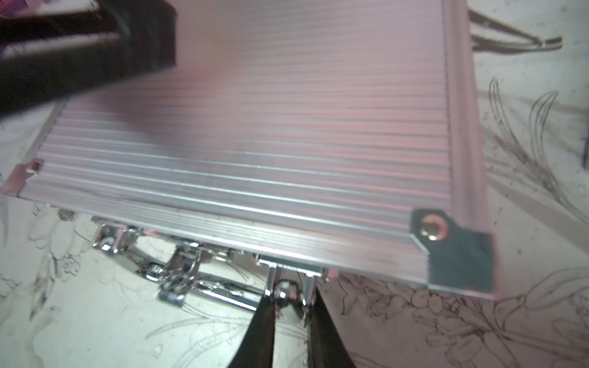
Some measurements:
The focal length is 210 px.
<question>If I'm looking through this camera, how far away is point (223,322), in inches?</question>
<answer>~5.2 in</answer>
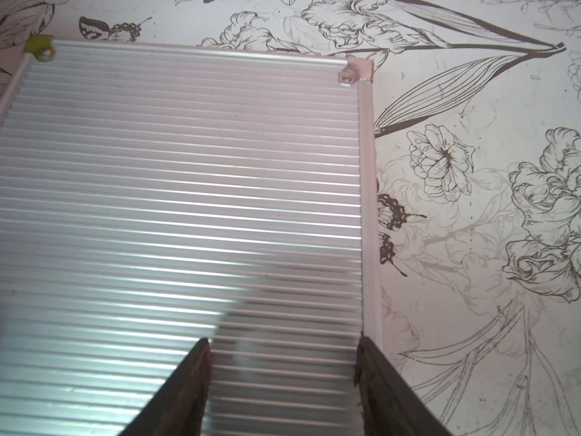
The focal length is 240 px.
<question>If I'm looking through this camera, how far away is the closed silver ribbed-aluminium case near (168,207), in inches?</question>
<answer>~4.6 in</answer>
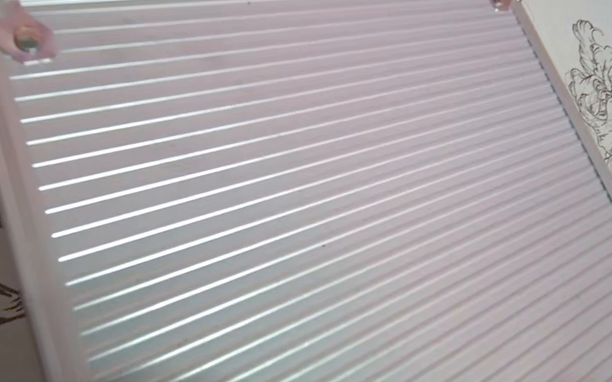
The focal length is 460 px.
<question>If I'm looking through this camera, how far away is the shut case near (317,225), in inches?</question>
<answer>~4.7 in</answer>
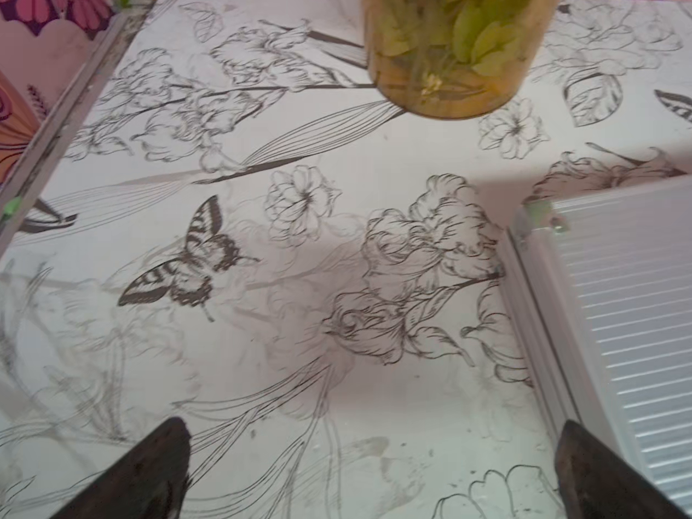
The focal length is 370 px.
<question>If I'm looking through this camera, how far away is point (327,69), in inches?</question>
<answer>~12.8 in</answer>
